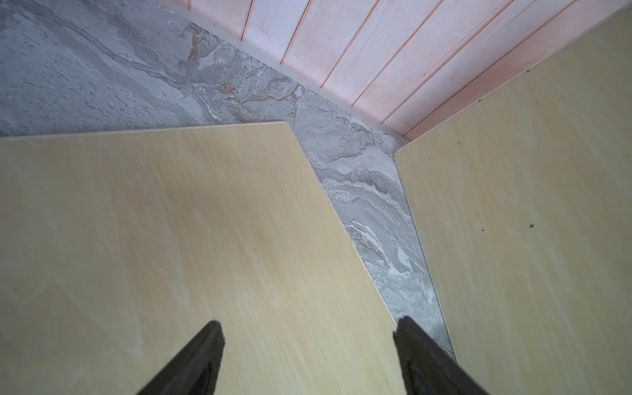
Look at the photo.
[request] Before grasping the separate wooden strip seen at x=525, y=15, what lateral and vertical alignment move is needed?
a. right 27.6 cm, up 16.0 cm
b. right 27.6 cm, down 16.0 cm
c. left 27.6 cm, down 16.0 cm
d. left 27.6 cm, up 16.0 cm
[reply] a
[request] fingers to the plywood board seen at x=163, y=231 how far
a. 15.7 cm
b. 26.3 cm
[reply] a
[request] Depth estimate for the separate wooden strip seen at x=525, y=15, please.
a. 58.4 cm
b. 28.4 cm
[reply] b
